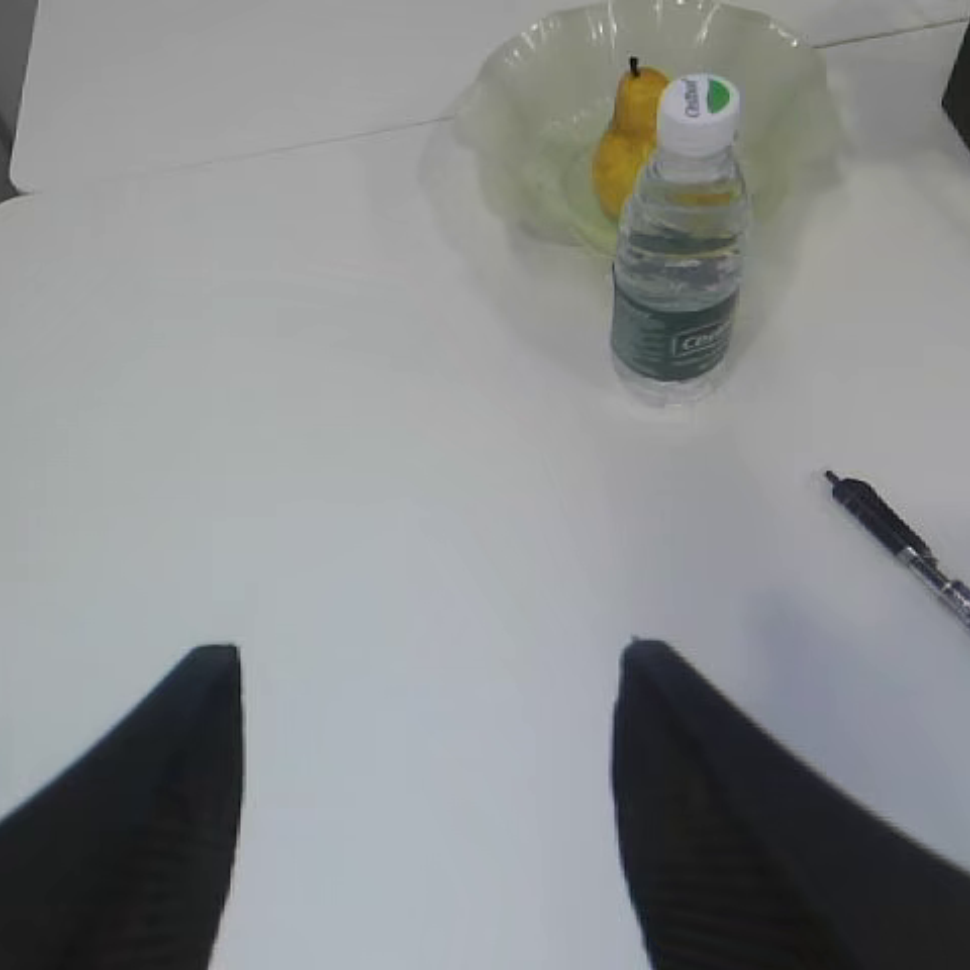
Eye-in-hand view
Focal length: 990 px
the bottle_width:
54 millimeters.
